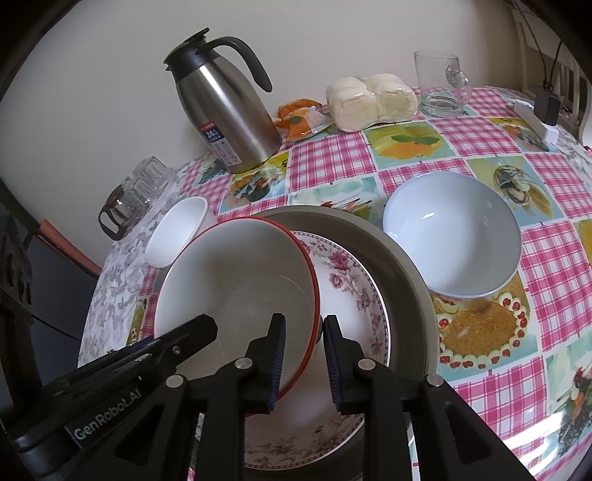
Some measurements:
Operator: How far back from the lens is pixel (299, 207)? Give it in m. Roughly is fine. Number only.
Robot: 0.19
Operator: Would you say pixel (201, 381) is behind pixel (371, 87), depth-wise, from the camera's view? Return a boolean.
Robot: false
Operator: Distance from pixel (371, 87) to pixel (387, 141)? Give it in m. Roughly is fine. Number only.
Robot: 0.10
